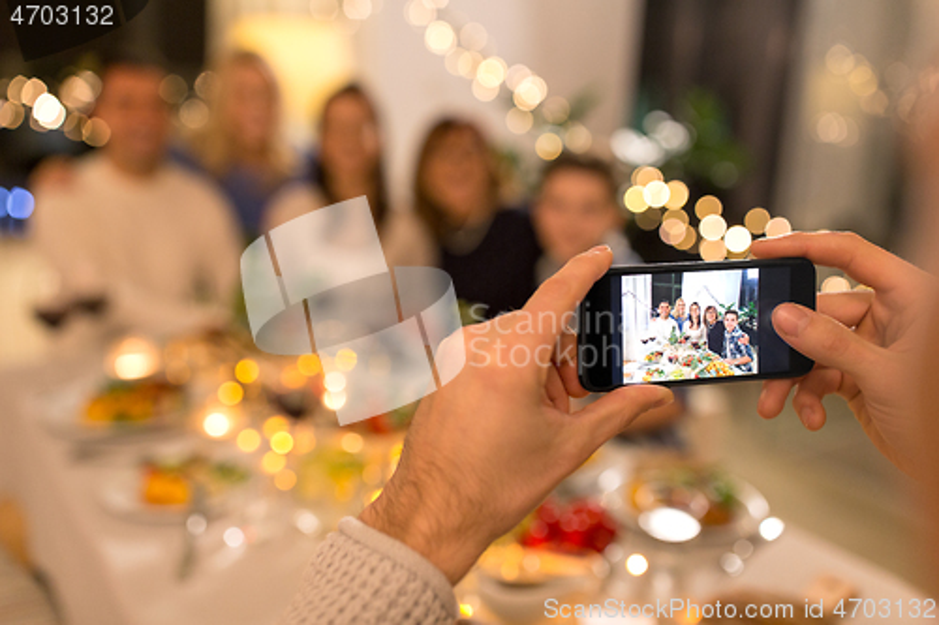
(1) If I set the white plate @ <149, 513> beside the food on plate @ <184, 477>, which one is bigger?
Solution: Going by longest dimension, the larger of the white plate @ <149, 513> and the food on plate @ <184, 477> is the white plate.
